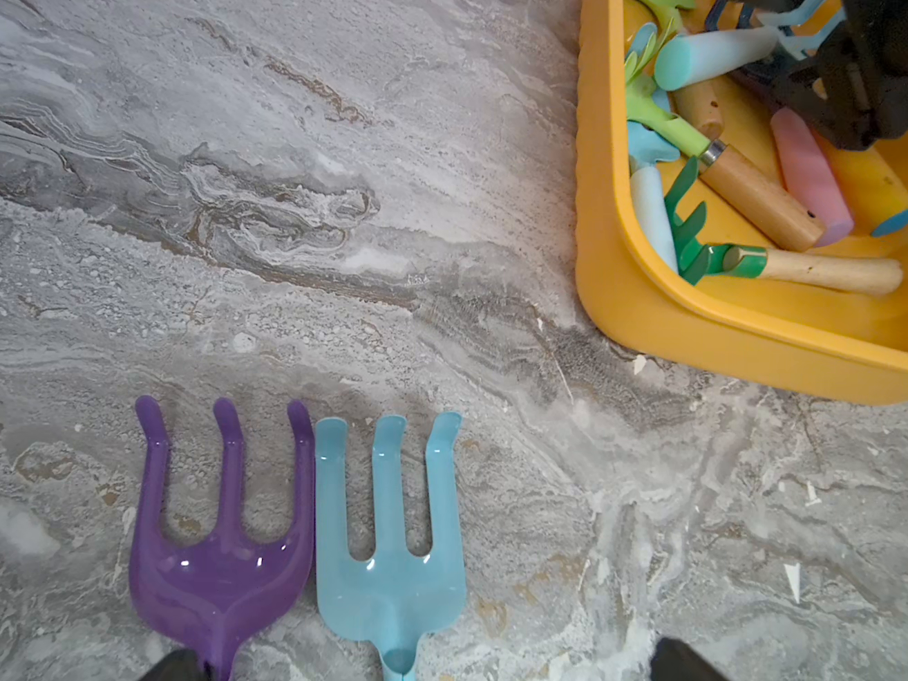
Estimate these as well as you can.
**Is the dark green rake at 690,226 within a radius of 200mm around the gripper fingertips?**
Nope.

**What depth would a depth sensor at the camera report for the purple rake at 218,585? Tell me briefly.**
Depth: 181mm.

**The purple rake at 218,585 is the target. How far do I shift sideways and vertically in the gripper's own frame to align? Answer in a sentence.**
Go 81mm left and 54mm down.

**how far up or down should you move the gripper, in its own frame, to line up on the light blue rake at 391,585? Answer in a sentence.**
Move 66mm down.

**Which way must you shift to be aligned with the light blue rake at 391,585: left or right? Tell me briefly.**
Looks like left.

